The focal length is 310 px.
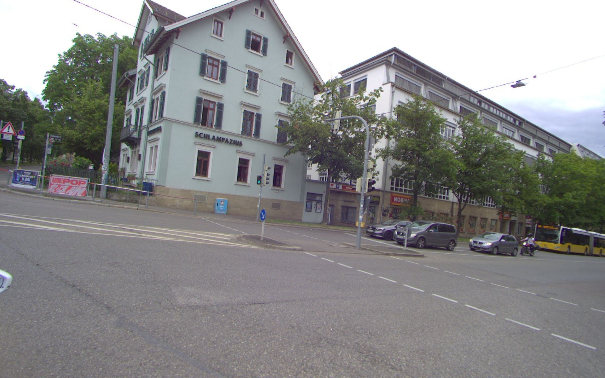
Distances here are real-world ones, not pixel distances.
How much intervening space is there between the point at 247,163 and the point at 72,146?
2099 centimetres

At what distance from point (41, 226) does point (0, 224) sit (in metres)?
0.78

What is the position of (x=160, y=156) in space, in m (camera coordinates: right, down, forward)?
(-9.51, -2.64, 20.64)

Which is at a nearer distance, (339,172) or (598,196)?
(339,172)

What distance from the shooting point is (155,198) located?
20.4 meters

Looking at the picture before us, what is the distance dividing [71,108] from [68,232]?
33.8 meters

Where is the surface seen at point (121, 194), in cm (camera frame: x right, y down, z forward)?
(-1147, -15, 1953)

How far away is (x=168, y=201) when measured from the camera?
20.8m

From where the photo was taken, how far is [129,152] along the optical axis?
27.9 metres

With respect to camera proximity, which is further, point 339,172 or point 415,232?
point 339,172

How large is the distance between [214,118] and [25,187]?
11.4 meters

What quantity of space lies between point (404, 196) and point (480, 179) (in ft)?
24.4

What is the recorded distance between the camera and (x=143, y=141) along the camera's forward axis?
954 inches

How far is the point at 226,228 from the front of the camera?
580 inches

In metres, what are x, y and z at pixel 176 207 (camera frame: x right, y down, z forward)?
(-8.62, 0.64, 21.14)

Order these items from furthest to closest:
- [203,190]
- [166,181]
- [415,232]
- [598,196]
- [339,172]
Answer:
[598,196] → [339,172] → [203,190] → [166,181] → [415,232]

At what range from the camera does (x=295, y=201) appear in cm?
2648

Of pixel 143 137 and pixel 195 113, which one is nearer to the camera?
pixel 195 113

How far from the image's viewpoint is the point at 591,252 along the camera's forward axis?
39.1 meters

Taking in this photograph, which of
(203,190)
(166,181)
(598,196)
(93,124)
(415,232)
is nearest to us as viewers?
(415,232)

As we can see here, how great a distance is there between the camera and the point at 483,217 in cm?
4399

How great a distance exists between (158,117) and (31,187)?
867cm

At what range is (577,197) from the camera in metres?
40.9
